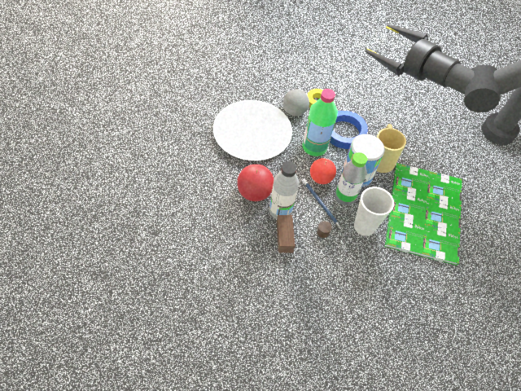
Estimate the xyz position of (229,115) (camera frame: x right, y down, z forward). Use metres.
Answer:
(-0.079, -0.201, 1.225)

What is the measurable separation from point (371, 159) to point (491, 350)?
44.6 cm

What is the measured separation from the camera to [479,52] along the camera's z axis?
1446 millimetres

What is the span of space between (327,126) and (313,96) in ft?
0.713

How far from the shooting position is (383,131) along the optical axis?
1.138 m

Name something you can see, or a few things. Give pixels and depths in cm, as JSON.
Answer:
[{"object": "plate", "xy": [252, 130], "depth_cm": 121.2}, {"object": "mug", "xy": [391, 142], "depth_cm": 117.0}]

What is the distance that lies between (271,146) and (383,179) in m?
0.280

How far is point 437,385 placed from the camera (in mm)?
906

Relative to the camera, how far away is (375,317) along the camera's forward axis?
971 millimetres

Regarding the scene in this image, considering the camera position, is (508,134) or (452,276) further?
(508,134)

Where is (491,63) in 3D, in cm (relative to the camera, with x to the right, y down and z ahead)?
(67.4, -38.6, 142.3)

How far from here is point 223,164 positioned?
1154 mm

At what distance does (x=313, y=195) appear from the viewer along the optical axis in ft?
3.670

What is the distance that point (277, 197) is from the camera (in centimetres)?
101.5

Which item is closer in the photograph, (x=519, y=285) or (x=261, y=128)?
(x=519, y=285)

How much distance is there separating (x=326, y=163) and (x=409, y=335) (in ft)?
1.317

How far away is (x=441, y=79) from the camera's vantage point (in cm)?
102.3

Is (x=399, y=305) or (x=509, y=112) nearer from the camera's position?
(x=399, y=305)
